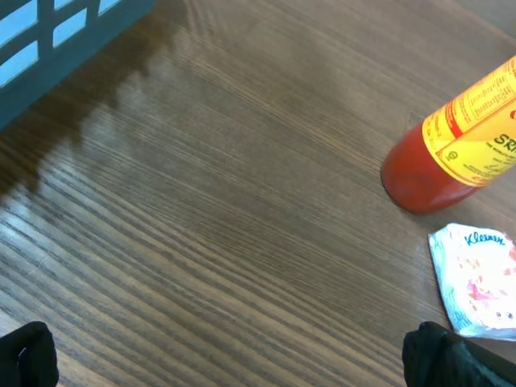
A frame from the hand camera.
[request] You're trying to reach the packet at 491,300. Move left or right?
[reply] right
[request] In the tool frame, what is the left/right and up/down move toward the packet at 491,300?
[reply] right by 16.1 cm, then down by 8.3 cm
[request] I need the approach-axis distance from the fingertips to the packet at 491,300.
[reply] ~11.5 cm
